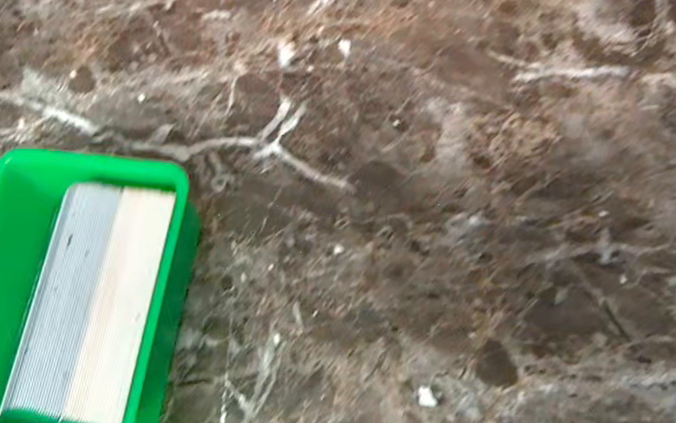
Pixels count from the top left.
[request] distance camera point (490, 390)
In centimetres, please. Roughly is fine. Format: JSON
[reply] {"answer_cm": 24}
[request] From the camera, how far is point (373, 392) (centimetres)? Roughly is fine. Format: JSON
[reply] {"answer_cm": 24}
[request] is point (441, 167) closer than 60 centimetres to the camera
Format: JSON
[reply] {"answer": true}
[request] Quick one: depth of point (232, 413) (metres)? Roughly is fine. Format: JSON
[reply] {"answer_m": 0.25}
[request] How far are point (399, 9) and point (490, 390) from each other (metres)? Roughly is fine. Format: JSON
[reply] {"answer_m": 0.17}
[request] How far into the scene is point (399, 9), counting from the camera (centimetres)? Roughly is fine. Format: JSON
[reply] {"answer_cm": 29}
